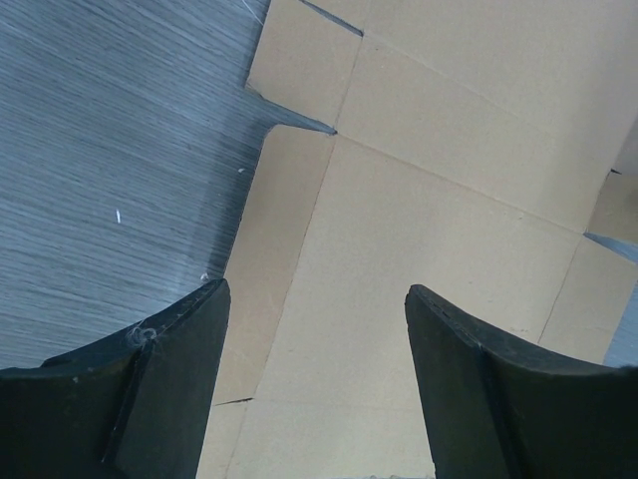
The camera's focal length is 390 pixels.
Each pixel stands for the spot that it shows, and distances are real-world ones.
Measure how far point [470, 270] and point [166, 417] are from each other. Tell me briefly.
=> The distance from point [470, 270] to point [166, 417] is 26.1 centimetres.
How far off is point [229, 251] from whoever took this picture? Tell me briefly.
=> Point [229, 251] appears at a camera distance of 23.1 centimetres.
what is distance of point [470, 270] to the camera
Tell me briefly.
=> Point [470, 270] has a depth from the camera of 30.2 centimetres.
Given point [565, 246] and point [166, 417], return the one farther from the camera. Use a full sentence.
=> Of point [565, 246] and point [166, 417], the camera is farther from point [565, 246].
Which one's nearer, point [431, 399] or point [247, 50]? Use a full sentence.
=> Of point [431, 399] and point [247, 50], the camera is closer to point [431, 399].
